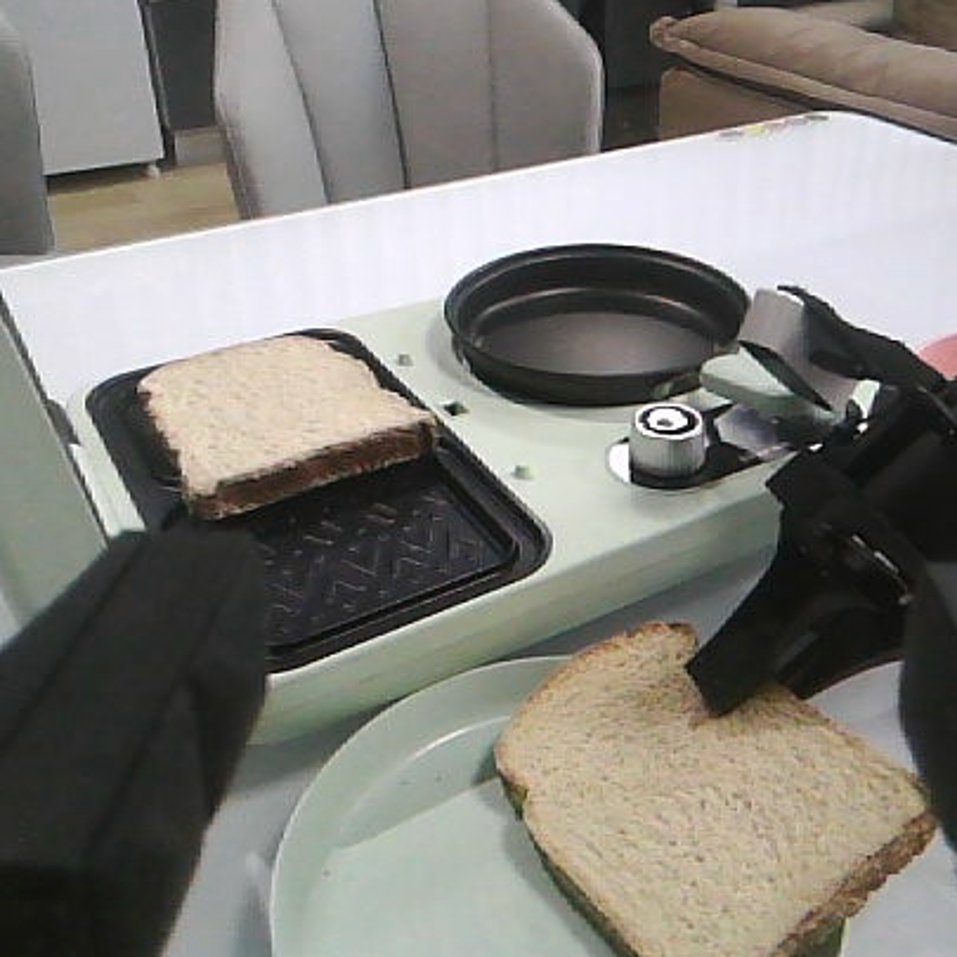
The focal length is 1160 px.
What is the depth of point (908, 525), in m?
0.389
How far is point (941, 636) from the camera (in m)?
0.095
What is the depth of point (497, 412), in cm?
55.1
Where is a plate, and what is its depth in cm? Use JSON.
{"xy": [409, 870], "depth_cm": 38.9}
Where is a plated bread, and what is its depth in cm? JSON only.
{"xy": [714, 840], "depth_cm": 37.3}
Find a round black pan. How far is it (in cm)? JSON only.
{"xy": [577, 324], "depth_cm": 64.4}
